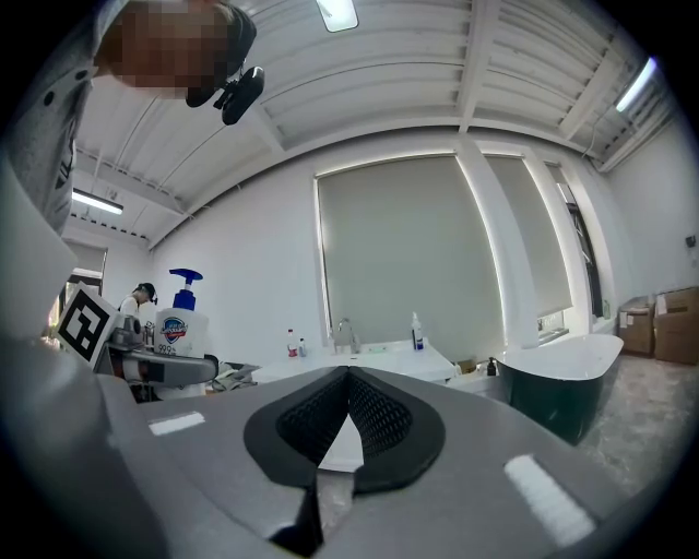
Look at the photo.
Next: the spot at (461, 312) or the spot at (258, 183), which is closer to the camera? Should be the spot at (461, 312).
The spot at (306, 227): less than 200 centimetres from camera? yes
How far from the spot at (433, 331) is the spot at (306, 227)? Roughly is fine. They're about 137 centimetres apart.
